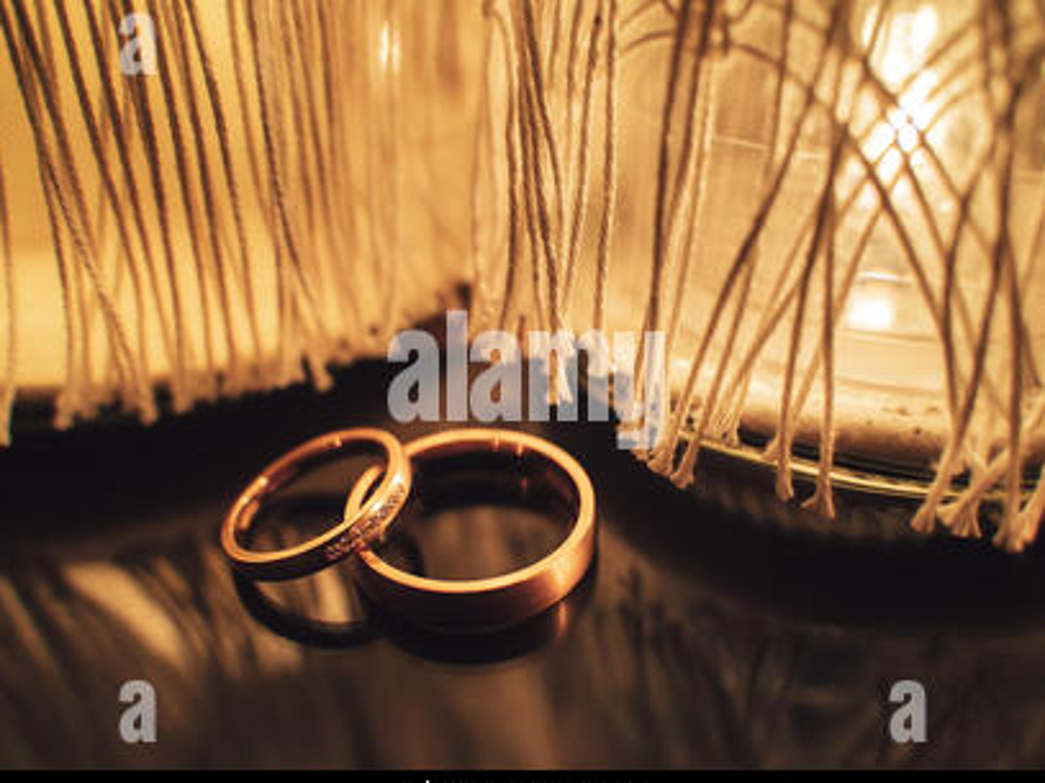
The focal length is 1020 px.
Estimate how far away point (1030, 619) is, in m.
0.088
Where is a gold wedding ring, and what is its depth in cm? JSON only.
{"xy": [496, 589], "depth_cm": 8.5}
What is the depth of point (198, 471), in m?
0.105
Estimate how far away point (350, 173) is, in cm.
10.5
